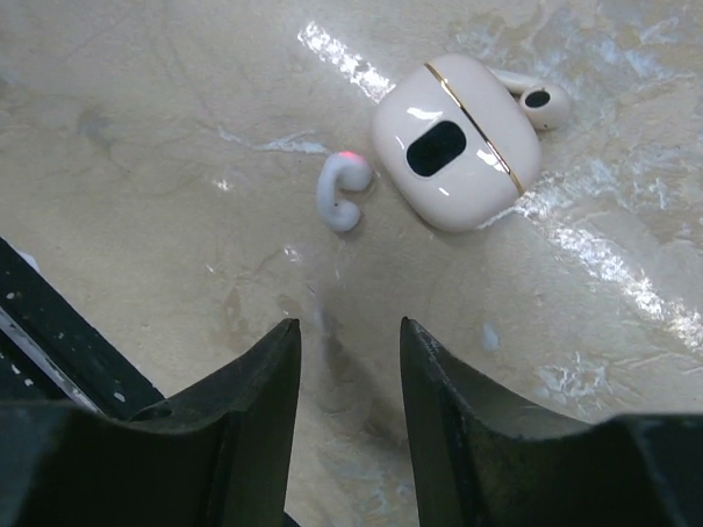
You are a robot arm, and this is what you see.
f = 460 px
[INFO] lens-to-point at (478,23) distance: 16.0 cm
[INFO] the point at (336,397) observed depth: 17.6 cm
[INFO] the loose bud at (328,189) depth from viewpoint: 15.3 cm
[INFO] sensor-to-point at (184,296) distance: 19.0 cm
